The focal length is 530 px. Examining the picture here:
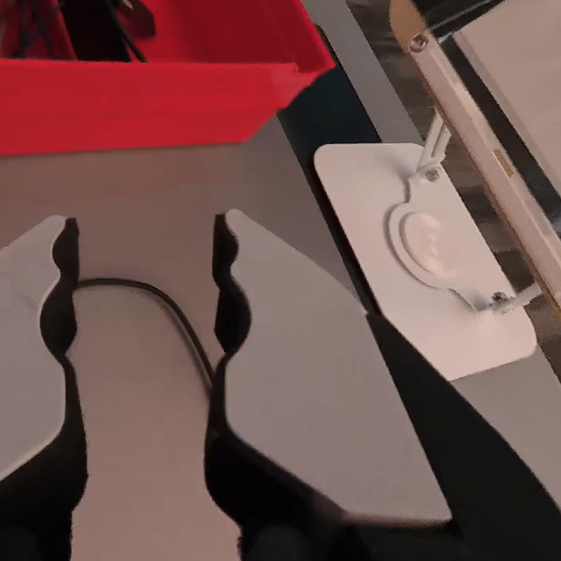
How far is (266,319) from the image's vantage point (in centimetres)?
9.7

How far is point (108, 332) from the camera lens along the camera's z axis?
322 mm

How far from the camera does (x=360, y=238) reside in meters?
0.48

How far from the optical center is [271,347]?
9.1cm

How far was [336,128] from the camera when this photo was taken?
1.763 ft

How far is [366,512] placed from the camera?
0.228ft

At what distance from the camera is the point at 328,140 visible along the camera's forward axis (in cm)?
52.3

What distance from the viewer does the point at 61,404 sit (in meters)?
0.07

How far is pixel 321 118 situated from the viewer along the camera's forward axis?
53.1cm
